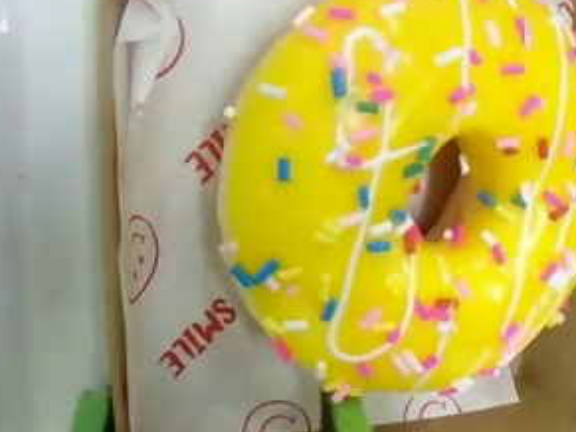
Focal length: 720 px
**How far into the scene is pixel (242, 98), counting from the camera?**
The depth is 13.7 cm.

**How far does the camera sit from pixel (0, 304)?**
14.2 cm, roughly.

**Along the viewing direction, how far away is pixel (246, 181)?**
13.3 cm, roughly.

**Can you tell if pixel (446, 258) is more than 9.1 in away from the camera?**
no

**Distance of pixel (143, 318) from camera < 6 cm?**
no

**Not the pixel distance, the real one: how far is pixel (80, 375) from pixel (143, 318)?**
Looks like 2.0 cm.

